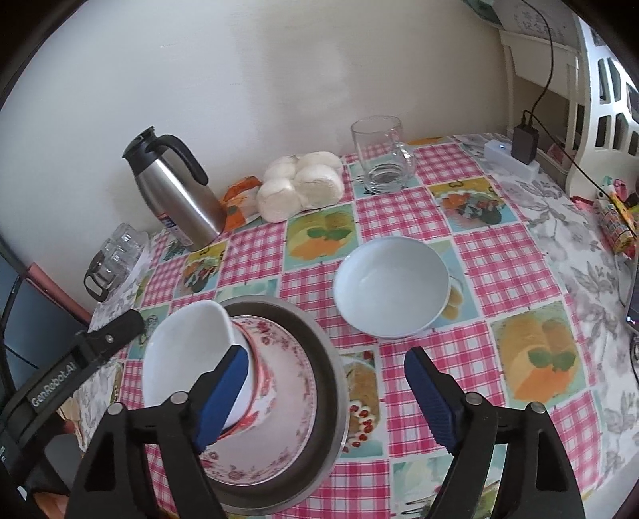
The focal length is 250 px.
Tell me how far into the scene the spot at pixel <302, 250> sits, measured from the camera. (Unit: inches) 14.3
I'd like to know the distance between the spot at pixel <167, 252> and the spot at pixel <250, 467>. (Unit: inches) 21.2
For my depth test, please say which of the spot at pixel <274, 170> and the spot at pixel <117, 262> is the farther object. spot at pixel <117, 262>
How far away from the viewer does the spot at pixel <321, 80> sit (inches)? 15.1
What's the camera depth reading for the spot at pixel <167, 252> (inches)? 20.7
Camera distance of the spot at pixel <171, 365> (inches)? 7.2
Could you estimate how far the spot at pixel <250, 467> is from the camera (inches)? 6.9
